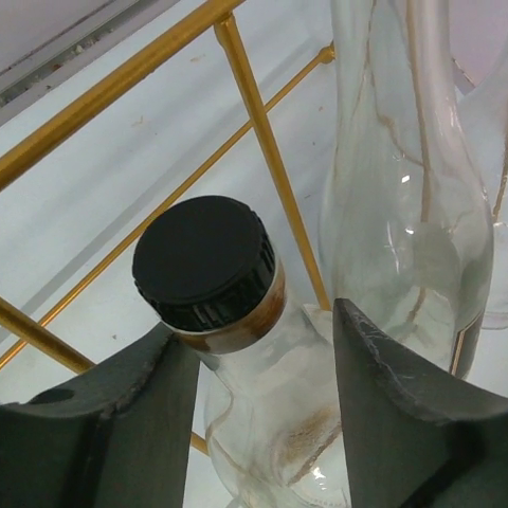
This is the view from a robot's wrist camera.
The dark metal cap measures 27 millimetres across.
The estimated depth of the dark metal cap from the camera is 89 millimetres.
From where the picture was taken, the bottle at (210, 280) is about 85 millimetres away.
